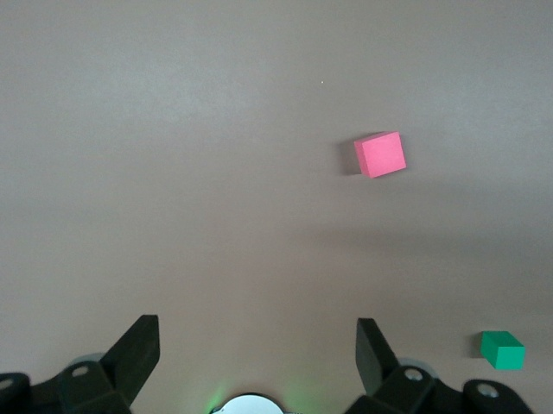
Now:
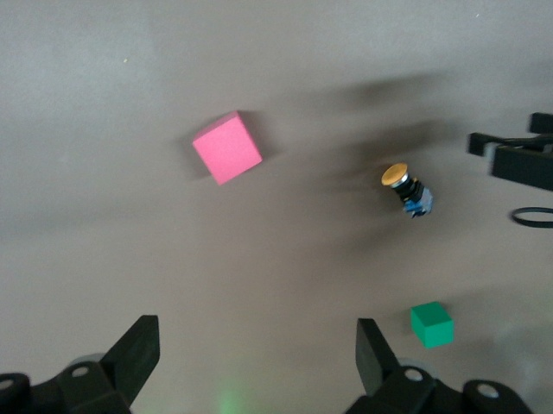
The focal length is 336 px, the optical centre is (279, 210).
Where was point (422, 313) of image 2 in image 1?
[494, 337]
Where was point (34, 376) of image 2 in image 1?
[159, 308]
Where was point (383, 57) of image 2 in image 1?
[502, 115]
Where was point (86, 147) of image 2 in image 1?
[274, 134]
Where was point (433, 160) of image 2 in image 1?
[526, 203]
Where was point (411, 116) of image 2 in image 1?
[515, 163]
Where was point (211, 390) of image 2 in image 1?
[290, 365]
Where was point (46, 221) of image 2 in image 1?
[224, 181]
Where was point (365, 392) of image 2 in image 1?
on the gripper
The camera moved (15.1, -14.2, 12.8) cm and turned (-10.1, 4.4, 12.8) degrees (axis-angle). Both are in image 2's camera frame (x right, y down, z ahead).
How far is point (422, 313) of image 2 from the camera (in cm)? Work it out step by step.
Match in image 1: (494, 337)
Lens distortion: small
Without the rotation = (494, 337) rotated by (10.1, -4.4, -12.8) degrees = (467, 226)
Disparity in y = 226 - 313 = -87 px
Pixels from centre = 226 - 210 = 16 px
Depth = (focal length * move down - pixels from centre * move ahead) / disparity = (336 * (-14.2) - 16 * 12.8) / (-87) = (-4771.2 - 204.8) / (-87) = -4976 / (-87) = 57.2 cm
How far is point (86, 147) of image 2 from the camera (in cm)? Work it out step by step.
Match in image 1: (274, 134)
Lens distortion: small
Without the rotation = (274, 134) rotated by (10.1, -4.4, -12.8) degrees = (223, 74)
Disparity in x = 223 - 86 = 137 px
Pixels from centre = 223 - 279 = -56 px
Depth = (focal length * move right - pixels from centre * move ahead) / disparity = (336 * 15.1 - (-56) * 12.8) / 137 = (5073.6 - (-716.8)) / 137 = 5790.4 / 137 = 42.3 cm
